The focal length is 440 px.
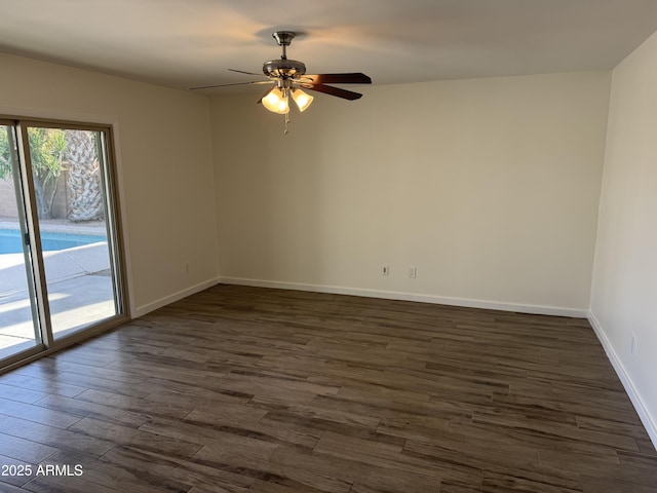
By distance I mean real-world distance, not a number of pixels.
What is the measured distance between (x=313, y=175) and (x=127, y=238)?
217 cm

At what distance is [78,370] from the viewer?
345 cm

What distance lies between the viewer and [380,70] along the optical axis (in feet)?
13.1

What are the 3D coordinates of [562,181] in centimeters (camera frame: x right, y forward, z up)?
(229, 432, 64)

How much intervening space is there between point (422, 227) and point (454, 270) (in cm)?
59

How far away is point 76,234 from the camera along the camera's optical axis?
13.4 feet

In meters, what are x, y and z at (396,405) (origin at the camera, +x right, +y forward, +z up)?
(0.45, 2.90, -1.05)

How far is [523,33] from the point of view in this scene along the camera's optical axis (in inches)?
112

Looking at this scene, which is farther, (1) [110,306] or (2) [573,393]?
(1) [110,306]

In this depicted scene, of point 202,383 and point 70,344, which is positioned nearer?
point 202,383

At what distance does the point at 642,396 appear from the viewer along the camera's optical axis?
9.04 ft

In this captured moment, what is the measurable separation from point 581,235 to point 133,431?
423 centimetres

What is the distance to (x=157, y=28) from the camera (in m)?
2.69

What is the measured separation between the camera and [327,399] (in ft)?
9.83

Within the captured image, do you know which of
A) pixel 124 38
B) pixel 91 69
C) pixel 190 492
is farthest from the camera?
pixel 91 69

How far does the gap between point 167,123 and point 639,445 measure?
4959mm

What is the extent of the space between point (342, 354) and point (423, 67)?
2596 mm

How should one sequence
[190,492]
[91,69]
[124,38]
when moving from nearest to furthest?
1. [190,492]
2. [124,38]
3. [91,69]

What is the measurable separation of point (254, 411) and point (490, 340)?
2.23 metres

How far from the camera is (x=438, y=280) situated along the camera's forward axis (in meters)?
4.95

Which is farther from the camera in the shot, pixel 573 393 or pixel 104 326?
pixel 104 326

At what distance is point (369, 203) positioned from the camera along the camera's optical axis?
508cm

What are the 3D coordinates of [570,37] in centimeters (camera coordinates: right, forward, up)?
(162, 295, 140)
